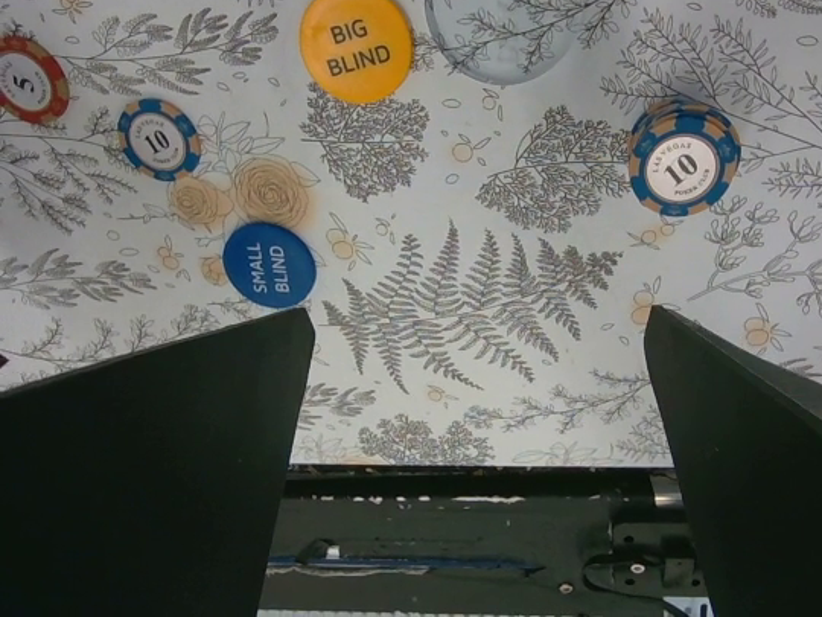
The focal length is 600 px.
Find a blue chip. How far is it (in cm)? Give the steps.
Pixel: (268, 262)
Edge pixels: (235, 231), (303, 299)
Apparent size = √((303 - 235)² + (299 - 231)²) = 96 px
Actual size ≈ 4.8 cm
Depth = focal length × actual size / apparent size = 600 × 4.8 / 96 = 30.0 cm
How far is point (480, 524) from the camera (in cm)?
38.1
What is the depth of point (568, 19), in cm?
24.0
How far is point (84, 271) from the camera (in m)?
0.326
